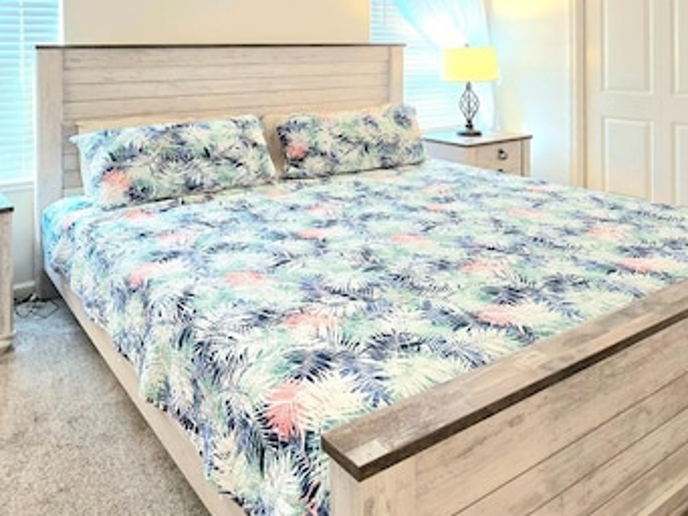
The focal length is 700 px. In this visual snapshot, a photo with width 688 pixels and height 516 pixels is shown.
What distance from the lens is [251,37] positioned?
3989mm

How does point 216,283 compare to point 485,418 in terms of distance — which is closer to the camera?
point 485,418

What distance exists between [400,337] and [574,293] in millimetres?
565

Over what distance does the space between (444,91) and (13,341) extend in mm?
3481

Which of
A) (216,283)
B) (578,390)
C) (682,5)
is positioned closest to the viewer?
(578,390)

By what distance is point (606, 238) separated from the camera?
7.80 feet

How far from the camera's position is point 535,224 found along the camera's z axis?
101 inches

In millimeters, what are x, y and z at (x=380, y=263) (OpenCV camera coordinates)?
(106, 15, 2117)

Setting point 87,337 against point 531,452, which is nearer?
point 531,452

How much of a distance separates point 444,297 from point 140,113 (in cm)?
227

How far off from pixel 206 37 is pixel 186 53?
25cm

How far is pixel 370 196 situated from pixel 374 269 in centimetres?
109

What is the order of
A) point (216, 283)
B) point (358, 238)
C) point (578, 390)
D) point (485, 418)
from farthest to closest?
point (358, 238) → point (216, 283) → point (578, 390) → point (485, 418)

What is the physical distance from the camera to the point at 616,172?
4895 millimetres

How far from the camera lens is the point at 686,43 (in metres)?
4.39

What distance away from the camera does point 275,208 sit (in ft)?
9.41

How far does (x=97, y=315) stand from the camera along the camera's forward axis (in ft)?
8.05

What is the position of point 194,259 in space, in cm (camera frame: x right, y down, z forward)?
(-47, 0, 217)

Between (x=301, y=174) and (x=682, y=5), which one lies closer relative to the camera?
(x=301, y=174)

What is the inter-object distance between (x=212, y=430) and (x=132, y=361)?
675mm

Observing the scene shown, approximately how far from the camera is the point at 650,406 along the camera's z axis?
1687mm

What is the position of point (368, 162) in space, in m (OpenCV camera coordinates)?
(0.12, -0.51, 3.71)

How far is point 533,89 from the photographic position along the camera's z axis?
5194 mm
